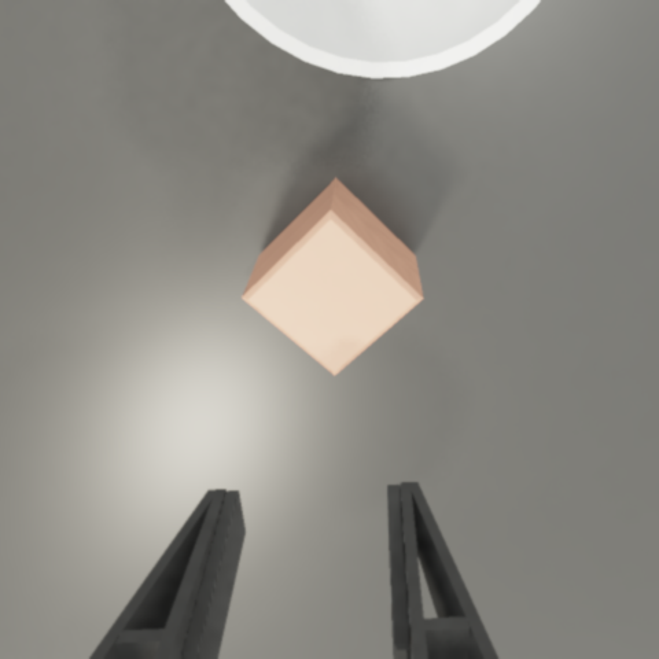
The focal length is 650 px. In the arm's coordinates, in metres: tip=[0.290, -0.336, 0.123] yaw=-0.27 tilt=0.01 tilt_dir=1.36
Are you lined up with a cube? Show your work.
Cube: at (334, 279)
Going straight down, the gripper lands at: (336, 299)
Error right in the image ≈ 0.001 m
Error up in the image ≈ 0.005 m
Image right, in the arm's axes = (cos(yaw), sin(yaw)) = (cos(-0.27), sin(-0.27)) = (0.964, -0.267)
Image up, in the arm's axes = (-sin(yaw), cos(yaw)) = (0.267, 0.964)
Move = error right × image right + error up × image up = 0.001 × (0.964, -0.267) + 0.005 × (0.267, 0.964) = (0.002, 0.005) m
Target = tip + move = (0.290, -0.336) + (0.002, 0.005) = (0.292, -0.331) m
Length of the move = √(0.002² + 0.005²) = 0.005 m
Lined up (within 0.02 m)? 0.005 < 0.02, so yes
